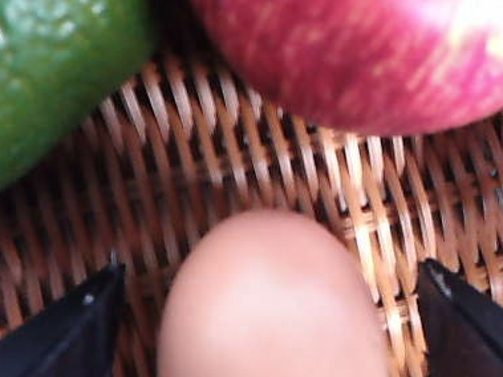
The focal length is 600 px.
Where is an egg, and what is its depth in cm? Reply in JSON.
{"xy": [274, 347], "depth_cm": 10.2}
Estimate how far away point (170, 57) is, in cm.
13.3
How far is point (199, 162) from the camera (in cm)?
13.7
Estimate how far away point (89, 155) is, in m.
0.134
